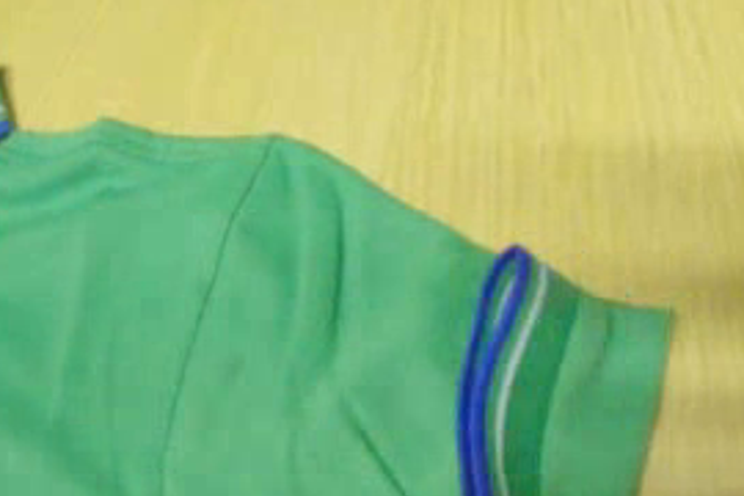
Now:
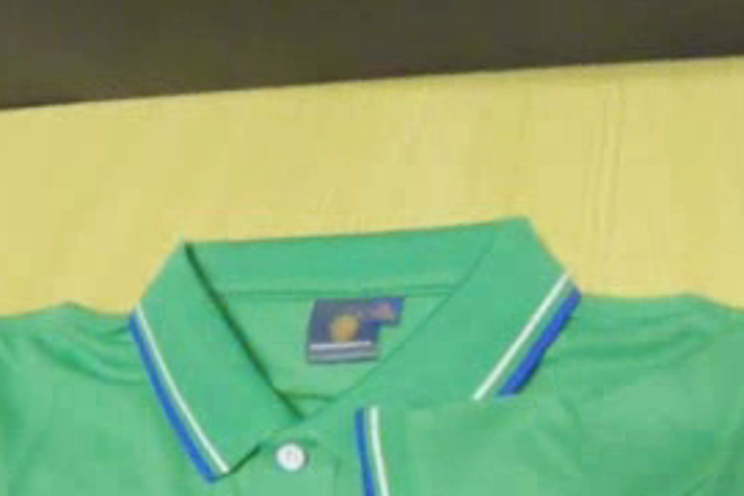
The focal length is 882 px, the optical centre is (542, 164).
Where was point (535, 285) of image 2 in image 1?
out of view
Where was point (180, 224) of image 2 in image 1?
out of view
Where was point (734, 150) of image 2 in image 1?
out of view
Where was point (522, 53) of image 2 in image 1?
out of view
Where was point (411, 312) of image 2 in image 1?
out of view
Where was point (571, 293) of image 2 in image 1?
out of view
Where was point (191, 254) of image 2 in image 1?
out of view
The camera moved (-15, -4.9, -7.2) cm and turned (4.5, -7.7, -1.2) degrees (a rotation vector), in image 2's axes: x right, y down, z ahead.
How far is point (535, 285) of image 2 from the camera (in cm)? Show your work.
Same point in image 1: out of view, so can't triangulate
Depth by eye ≈ 33.4 cm
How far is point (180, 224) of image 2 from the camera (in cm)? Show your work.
Same point in image 1: out of view, so can't triangulate
Depth by eye ≈ 38.9 cm
